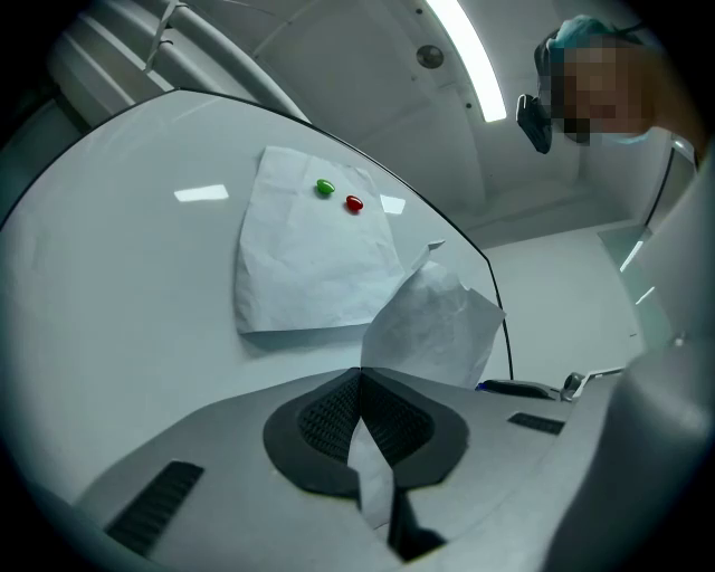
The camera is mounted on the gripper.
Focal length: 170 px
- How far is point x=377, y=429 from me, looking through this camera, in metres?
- 0.082 metres
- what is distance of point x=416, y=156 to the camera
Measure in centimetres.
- 149.8 centimetres
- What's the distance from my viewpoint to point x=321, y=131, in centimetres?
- 31.6 centimetres
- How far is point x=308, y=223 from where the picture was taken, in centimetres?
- 18.9 centimetres
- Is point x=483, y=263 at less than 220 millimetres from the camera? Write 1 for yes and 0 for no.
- 0
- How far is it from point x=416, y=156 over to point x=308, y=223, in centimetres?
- 197.0 centimetres
